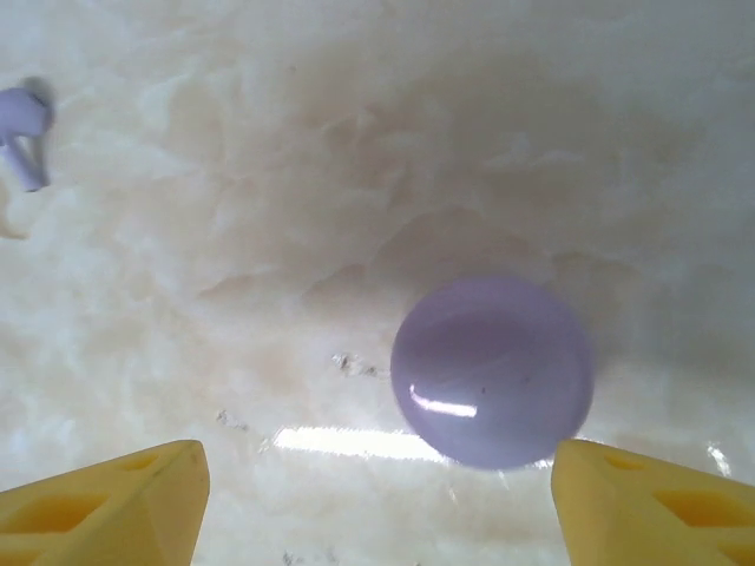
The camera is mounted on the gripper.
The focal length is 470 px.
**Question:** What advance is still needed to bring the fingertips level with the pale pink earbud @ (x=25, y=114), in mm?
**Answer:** Roughly 95 millimeters.

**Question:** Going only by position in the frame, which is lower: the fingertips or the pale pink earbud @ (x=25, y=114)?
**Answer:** In the frame, the fingertips appear lower than the pale pink earbud @ (x=25, y=114).

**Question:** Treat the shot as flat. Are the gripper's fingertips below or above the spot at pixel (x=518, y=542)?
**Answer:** In the shot, the gripper's fingertips are above the spot at pixel (x=518, y=542).

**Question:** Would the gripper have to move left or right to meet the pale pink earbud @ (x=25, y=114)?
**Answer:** Going by the photo, left.

